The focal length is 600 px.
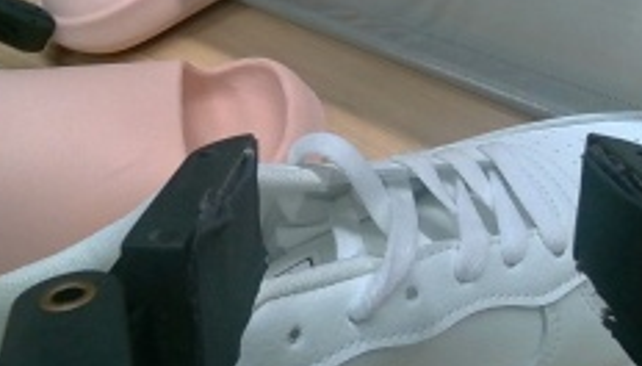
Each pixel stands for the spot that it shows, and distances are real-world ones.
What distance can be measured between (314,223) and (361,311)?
2.15 inches

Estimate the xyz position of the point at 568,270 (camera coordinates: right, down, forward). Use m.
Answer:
(0.068, 0.024, 0.162)

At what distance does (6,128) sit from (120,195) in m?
0.048

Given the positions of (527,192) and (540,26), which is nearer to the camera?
(527,192)

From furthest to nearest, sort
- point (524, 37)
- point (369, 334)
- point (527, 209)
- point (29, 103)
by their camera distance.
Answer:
point (524, 37)
point (29, 103)
point (527, 209)
point (369, 334)

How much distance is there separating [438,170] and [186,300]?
0.120 metres

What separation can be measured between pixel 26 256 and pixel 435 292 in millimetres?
154

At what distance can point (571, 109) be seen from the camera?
0.282 m

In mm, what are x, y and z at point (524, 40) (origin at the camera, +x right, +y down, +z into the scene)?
(114, -79, 323)

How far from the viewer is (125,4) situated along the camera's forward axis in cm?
36.6

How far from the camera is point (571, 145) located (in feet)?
0.647

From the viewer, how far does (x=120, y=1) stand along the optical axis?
367mm

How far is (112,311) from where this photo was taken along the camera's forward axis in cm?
6.6

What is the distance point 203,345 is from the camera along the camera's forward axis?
0.248ft

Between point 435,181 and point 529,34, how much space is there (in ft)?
0.631

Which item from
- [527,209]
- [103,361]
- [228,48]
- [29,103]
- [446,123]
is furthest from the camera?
[228,48]

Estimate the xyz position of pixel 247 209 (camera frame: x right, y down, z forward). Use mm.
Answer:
(-11, 4, 93)

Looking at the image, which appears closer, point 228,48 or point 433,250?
point 433,250

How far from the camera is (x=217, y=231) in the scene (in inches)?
3.16

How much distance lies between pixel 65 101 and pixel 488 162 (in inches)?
6.51

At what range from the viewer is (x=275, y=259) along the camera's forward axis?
7.80 inches

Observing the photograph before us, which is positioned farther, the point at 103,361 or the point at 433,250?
the point at 433,250

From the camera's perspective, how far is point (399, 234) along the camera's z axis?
0.484 feet
